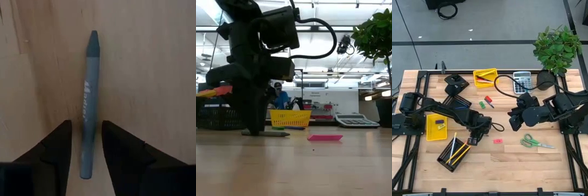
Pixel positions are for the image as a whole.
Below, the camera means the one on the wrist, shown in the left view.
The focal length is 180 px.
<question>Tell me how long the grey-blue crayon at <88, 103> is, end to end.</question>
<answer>0.092 m.</answer>
